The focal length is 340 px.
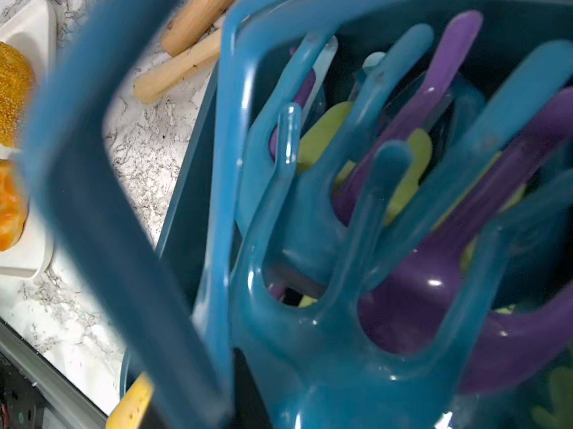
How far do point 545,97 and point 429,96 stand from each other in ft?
0.095

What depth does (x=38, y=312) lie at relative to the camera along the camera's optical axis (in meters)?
0.337

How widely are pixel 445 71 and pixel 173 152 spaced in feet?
0.645

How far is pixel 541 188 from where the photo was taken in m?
0.134

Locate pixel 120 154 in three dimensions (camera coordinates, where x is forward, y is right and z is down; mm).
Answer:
(284, -155, -51)

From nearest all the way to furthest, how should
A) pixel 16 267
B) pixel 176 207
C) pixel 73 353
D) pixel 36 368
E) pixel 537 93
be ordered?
pixel 537 93
pixel 176 207
pixel 73 353
pixel 36 368
pixel 16 267

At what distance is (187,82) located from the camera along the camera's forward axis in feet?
0.830

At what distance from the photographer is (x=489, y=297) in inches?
4.64

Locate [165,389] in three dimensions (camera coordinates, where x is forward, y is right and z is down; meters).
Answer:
(0.059, -0.022, 0.029)

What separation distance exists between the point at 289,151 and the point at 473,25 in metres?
0.067

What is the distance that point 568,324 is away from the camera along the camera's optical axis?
0.118 meters

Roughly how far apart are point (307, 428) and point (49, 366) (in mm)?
360

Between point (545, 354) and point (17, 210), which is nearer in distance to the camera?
point (545, 354)

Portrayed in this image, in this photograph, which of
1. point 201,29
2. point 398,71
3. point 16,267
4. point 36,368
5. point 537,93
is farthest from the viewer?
point 16,267

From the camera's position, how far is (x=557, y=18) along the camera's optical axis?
121 millimetres

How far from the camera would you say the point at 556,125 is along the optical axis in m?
0.118

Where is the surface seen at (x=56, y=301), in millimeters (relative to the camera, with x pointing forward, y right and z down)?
(322, -247, 89)

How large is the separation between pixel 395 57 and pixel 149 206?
0.211 m

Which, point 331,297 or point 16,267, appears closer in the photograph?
point 331,297

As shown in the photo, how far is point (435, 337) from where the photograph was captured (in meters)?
0.113

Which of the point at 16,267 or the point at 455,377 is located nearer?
the point at 455,377

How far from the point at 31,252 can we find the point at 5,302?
9.1 cm

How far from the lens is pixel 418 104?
0.423 ft
